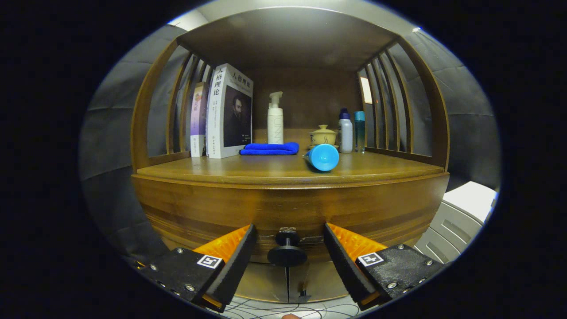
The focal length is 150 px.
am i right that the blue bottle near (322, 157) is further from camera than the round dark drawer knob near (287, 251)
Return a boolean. true
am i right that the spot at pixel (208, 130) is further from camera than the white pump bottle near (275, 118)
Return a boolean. false
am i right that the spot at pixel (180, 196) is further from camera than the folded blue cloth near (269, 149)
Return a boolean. false
